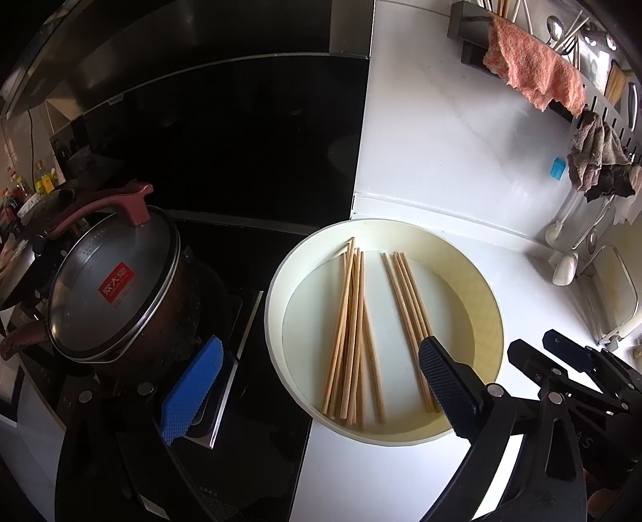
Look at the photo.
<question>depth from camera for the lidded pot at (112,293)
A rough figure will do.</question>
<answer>0.14 meters, roughly.</answer>
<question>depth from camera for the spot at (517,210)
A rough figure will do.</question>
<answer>0.39 meters, roughly.</answer>
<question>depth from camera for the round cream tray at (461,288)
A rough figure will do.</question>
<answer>0.32 meters, roughly.</answer>
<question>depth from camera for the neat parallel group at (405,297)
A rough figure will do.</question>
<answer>0.33 meters, roughly.</answer>
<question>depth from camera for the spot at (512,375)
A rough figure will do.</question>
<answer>0.27 meters, roughly.</answer>
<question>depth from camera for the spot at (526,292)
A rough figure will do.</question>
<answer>0.37 meters, roughly.</answer>
